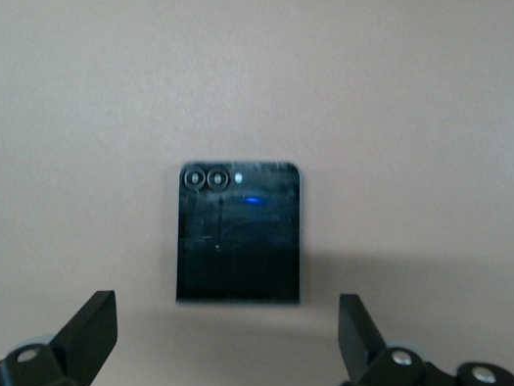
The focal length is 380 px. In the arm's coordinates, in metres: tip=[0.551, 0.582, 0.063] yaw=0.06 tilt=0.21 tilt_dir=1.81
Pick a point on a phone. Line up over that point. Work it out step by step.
Phone: at (239, 246)
Going straight down, the gripper lands at: (240, 276)
Error right in the picture ≈ 0.000 m
Error up in the picture ≈ 0.018 m
Picture right, in the arm's axes = (cos(yaw), sin(yaw)) = (cos(0.06), sin(0.06)) = (0.998, 0.060)
Picture up, in the arm's axes = (-sin(yaw), cos(yaw)) = (-0.060, 0.998)
Move = error right × picture right + error up × picture up = 0.000 × (0.998, 0.060) + 0.018 × (-0.060, 0.998) = (-0.001, 0.018) m
Goal = tip + move = (0.551, 0.582) + (-0.001, 0.018) = (0.550, 0.600) m
Length of the move = √((-0.001)² + 0.018²) = 0.018 m
Lined up before moving (within 0.02 m)? 0.018 < 0.02, so yes
